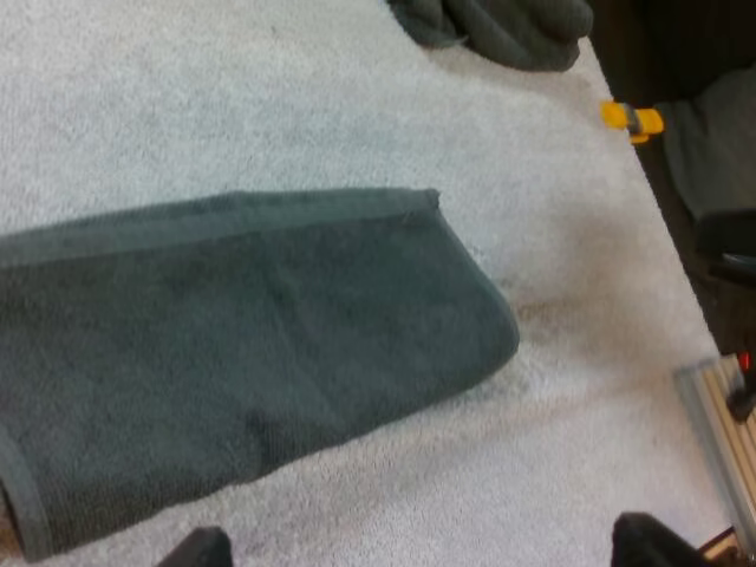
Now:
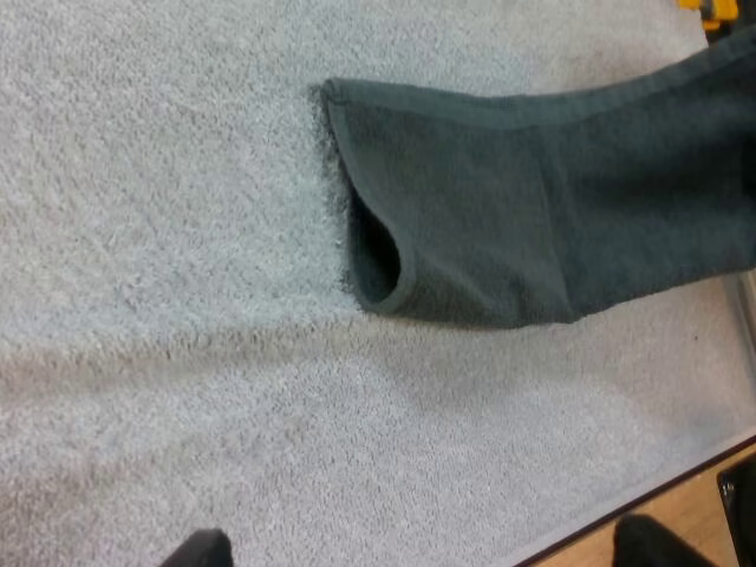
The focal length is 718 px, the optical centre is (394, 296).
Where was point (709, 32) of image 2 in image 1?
[638, 146]
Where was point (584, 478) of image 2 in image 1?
out of view
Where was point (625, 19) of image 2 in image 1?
[558, 143]
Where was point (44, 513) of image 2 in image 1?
out of view
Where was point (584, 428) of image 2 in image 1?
[553, 543]
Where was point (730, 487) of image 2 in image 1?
out of view
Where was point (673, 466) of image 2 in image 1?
out of view
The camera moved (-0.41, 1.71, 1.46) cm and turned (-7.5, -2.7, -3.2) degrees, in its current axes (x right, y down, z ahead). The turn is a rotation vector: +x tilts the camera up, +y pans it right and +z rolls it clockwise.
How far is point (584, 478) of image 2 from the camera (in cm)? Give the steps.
Match in image 1: out of view, so can't triangulate
Depth ≈ 42.2 cm
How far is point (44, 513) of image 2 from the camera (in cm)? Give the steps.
Match in image 1: out of view, so can't triangulate
Depth ≈ 25.5 cm
